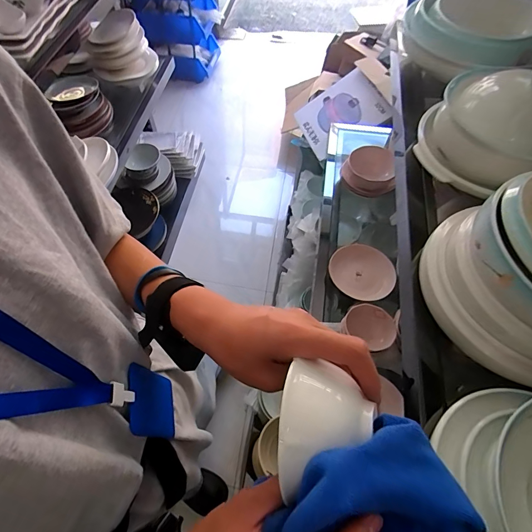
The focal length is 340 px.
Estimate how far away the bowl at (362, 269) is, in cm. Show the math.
Edges: (328, 272), (396, 272)
True size: about 19.1 cm
Apparent size = 396 - 328 = 68 px
Distance = focal length * true size / apparent size = 340 * 19.1 / 68 = 95.5 cm
